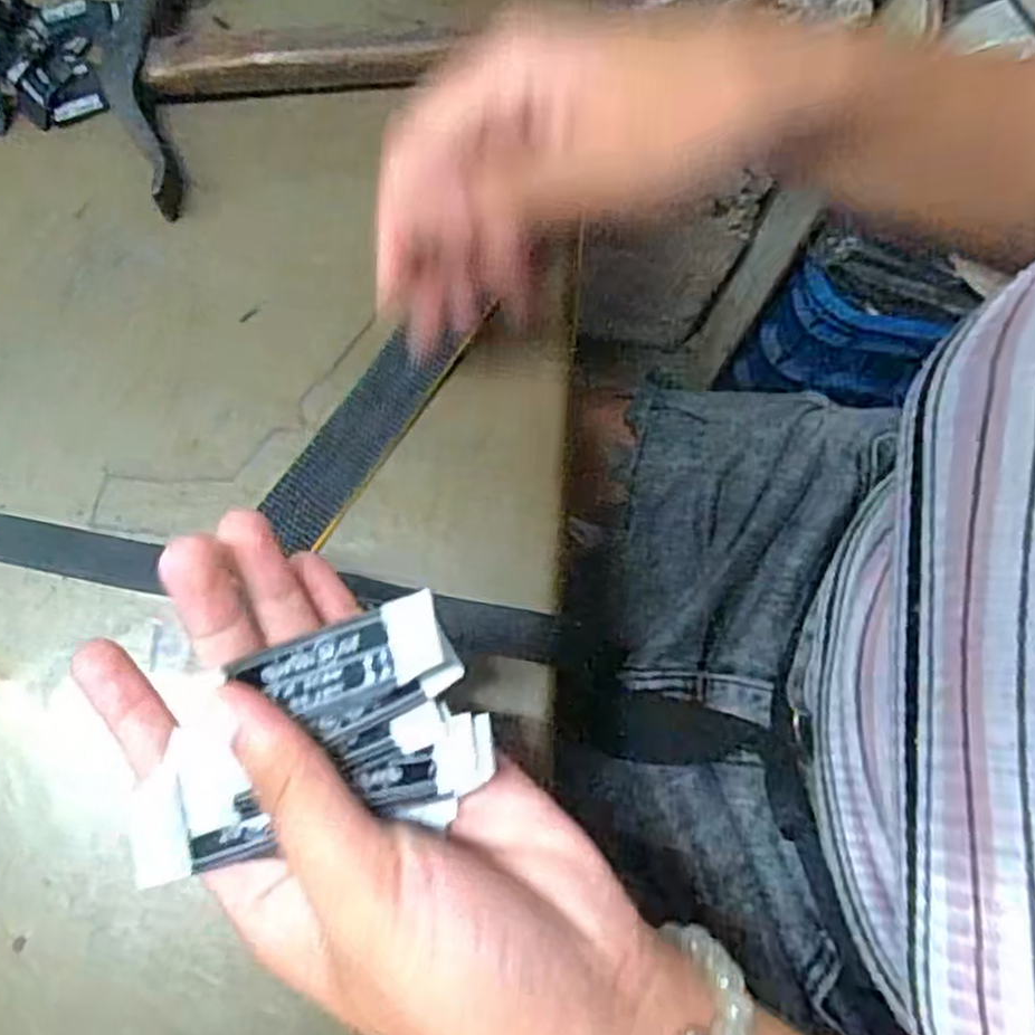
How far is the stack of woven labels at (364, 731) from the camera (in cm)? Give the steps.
Opposite edges: (130, 847), (485, 713)
Actual size ≈ 9.0 cm
Size in pixels = sqrt((485 - 130)^2 + (847 - 713)^2) = 379 px
Focal length ≈ 860 px
Depth = focal length * actual size / size in pixels = 860 * 9.0 / 379 = 20.4 cm
